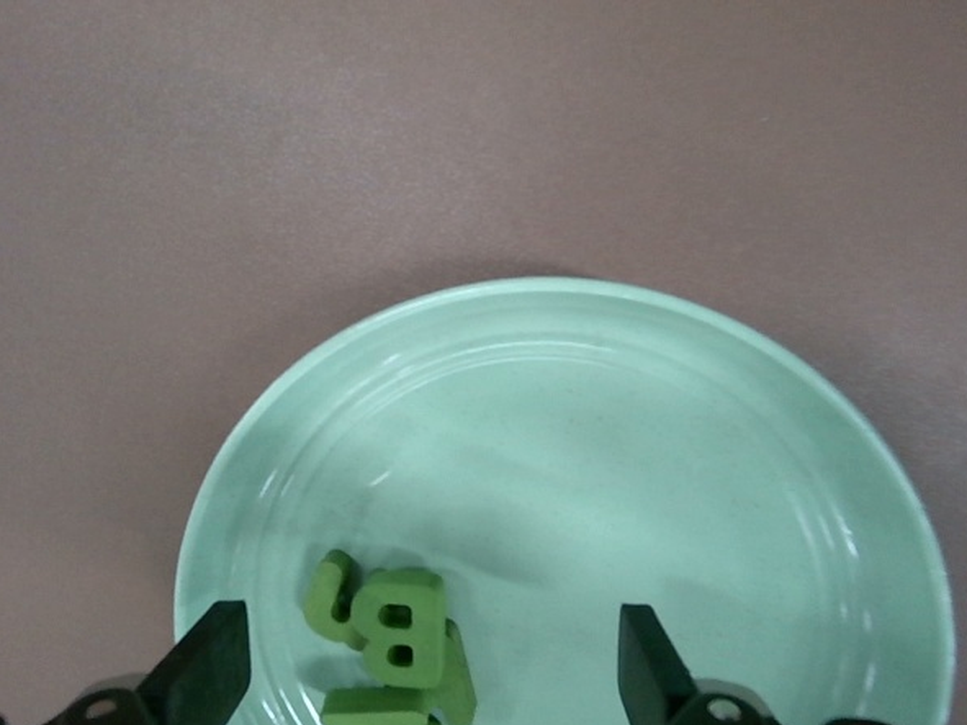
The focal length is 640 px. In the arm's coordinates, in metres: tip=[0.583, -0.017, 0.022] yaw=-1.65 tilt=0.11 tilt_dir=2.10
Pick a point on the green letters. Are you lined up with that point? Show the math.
Green letters: at (390, 653)
Spot straight below the gripper: (438, 621)
Gap right in the image ≈ -0.014 m
Gap up in the image ≈ -0.011 m
Image right, in the arm's axes = (cos(yaw), sin(yaw)) = (cos(-1.65), sin(-1.65)) = (-0.079, -0.997)
Image up, in the arm's axes = (-sin(yaw), cos(yaw)) = (0.997, -0.079)
Move = gap right * image right + gap up * image up = -0.014 * (-0.079, -0.997) + (-0.011) * (0.997, -0.079) = (-0.010, 0.015) m
New position = tip + move = (0.583, -0.017) + (-0.010, 0.015) = (0.573, -0.002) m
Length of the move = sqrt((-0.010)^2 + 0.015^2) = 0.018 m
Lined up (within 0.02 m)? 0.018 < 0.02, so yes
